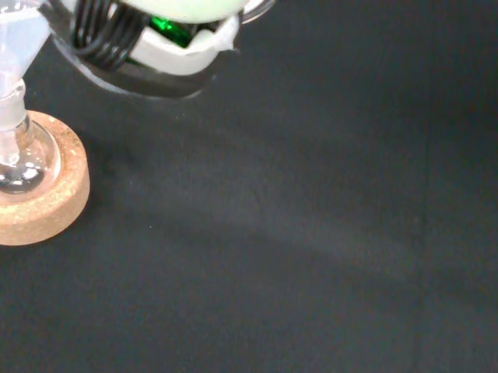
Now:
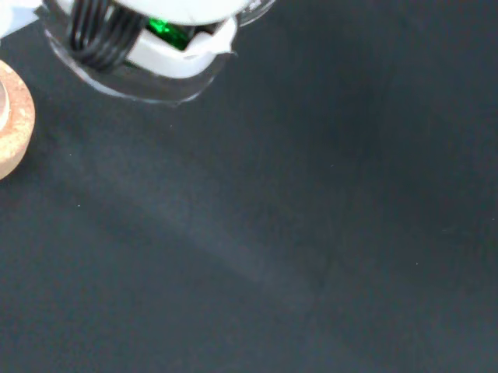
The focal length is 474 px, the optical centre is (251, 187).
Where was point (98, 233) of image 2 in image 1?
[174, 248]
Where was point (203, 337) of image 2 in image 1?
[308, 328]
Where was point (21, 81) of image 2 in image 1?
[65, 126]
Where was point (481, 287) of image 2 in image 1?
out of view
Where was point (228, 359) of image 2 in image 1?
[342, 345]
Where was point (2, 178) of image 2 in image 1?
[74, 219]
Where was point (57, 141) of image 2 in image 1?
[116, 173]
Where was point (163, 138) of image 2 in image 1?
[214, 143]
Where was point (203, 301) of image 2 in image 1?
[298, 290]
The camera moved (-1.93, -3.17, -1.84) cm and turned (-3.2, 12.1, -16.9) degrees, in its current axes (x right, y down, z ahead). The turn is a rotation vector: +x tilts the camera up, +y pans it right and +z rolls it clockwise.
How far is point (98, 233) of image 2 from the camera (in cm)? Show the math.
Match in image 1: (174, 248)
Lens distortion: small
Without the rotation = (174, 248) rotated by (3.2, -12.1, 16.9) degrees = (56, 183)
Disparity in y = 183 − 233 = -50 px
Pixels from centre = 183 − 187 = -4 px
Depth = (focal length × move down − pixels from centre × move ahead) ÷ disparity = (474 × (-3.17) − (-4) × (-1.84)) ÷ (-50) = (-1502.58 − 7.36) ÷ (-50) = -1509.94 ÷ (-50) = 30.2 cm
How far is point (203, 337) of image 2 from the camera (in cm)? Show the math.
Match in image 1: (308, 328)
Lens distortion: small
Without the rotation = (308, 328) rotated by (3.2, -12.1, 16.9) degrees = (170, 296)
Disparity in y = 296 − 337 = -41 px
Pixels from centre = 296 − 187 = 109 px
Depth = (focal length × move down − pixels from centre × move ahead) ÷ disparity = (474 × (-3.17) − 109 × (-1.84)) ÷ (-41) = (-1502.58 − (-200.56)) ÷ (-41) = -1302.02 ÷ (-41) = 31.8 cm
